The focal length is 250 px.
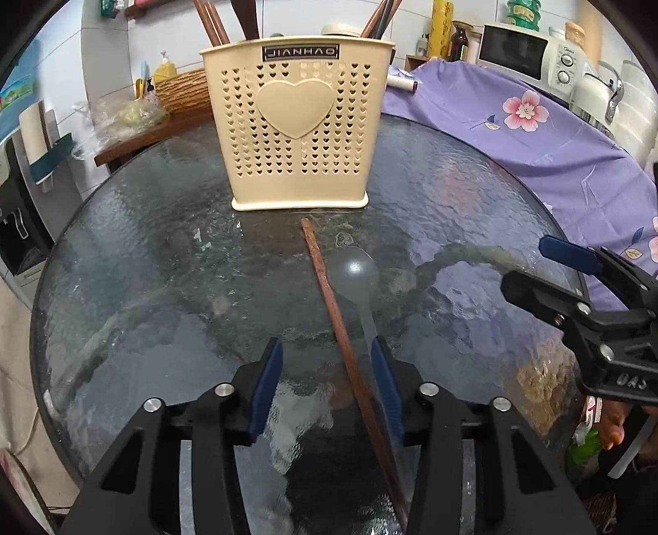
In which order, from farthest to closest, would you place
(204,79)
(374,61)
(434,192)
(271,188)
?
(204,79) → (434,192) → (271,188) → (374,61)

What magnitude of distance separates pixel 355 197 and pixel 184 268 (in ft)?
0.543

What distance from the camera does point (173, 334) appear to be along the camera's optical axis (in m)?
0.145

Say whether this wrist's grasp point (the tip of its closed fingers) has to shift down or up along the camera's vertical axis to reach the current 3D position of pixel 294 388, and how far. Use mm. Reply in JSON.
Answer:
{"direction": "down", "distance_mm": 27}

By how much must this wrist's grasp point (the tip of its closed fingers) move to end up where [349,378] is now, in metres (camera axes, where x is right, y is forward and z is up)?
(0.012, 0.004, -0.023)

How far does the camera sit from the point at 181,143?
1.280 feet

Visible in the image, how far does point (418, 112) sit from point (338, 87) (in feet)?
2.051

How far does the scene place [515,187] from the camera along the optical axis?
321 millimetres

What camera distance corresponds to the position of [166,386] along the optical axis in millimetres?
121

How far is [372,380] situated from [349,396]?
16 mm

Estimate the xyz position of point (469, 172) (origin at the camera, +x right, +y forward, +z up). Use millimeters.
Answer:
(223, 328, 164)

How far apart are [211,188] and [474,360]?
0.308 m

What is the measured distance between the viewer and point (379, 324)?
0.514 feet

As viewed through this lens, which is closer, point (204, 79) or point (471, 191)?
point (471, 191)

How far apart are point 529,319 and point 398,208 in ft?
0.543

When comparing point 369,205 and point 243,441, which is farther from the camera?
point 369,205

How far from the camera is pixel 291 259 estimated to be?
0.192 metres

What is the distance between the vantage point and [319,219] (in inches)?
8.82

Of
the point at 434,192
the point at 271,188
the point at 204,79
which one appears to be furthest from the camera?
the point at 204,79

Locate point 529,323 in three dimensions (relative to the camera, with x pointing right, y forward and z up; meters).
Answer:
(0.167, 0.158, -0.039)

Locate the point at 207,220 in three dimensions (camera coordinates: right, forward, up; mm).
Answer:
(-117, 222, 54)

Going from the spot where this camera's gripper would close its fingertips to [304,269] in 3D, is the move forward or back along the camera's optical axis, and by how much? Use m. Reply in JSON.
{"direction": "forward", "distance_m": 0.055}

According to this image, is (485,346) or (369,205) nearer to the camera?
(485,346)

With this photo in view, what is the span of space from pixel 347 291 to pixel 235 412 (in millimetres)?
117

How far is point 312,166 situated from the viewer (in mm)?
199

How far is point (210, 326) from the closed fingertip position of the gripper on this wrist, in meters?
0.080

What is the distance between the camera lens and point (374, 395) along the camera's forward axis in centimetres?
12.7
